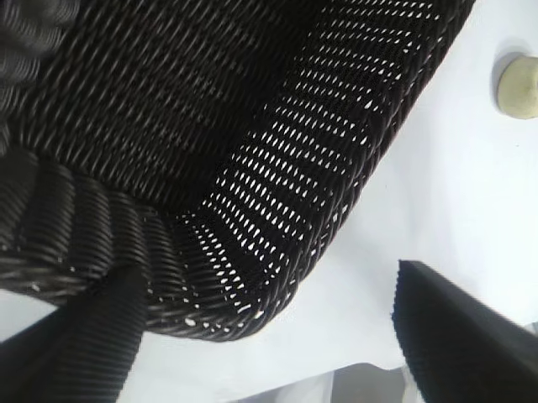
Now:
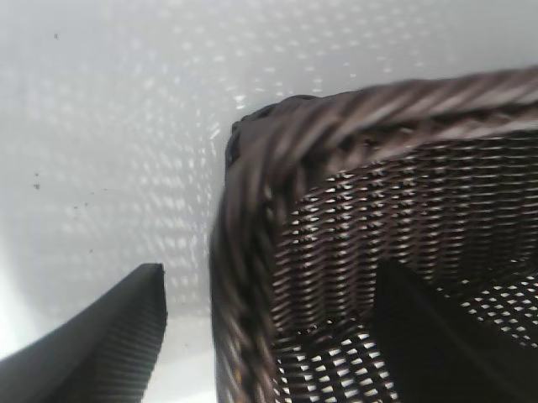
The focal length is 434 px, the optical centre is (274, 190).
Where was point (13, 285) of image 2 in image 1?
out of view
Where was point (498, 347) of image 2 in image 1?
on the gripper
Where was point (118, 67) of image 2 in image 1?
out of view
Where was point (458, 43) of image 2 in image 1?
out of view
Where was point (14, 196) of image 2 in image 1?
out of view
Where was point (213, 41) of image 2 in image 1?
out of view
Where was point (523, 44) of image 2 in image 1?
out of view
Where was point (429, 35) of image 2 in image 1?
out of view
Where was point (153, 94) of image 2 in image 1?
out of view
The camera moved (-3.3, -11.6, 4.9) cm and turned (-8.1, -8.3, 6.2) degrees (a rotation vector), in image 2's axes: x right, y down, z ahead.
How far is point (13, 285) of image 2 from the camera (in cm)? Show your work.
Match in image 1: out of view, so can't triangulate
Depth by eye ≈ 18.2 cm
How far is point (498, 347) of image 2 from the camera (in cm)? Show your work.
Match in image 1: it moves with the camera, so can't triangulate
Depth by eye ≈ 7.8 cm
